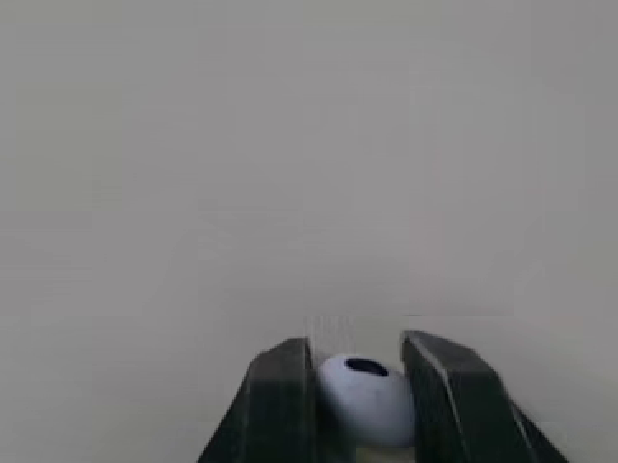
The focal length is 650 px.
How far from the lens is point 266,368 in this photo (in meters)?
0.078

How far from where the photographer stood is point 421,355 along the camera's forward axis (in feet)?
0.271

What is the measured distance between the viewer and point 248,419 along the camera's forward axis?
70 mm

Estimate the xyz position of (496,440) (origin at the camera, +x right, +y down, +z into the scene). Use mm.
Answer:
(20, 22, 67)

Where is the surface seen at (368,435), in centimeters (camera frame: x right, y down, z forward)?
(0.8, 2.8, 8.5)

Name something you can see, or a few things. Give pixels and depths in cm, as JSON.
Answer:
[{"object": "earbud", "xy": [363, 399], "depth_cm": 8.5}]

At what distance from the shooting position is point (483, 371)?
0.252 feet

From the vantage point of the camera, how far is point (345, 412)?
85 millimetres

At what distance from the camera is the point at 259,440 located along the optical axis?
0.068 metres

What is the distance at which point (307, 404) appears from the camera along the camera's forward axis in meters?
0.072

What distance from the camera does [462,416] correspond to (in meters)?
0.070
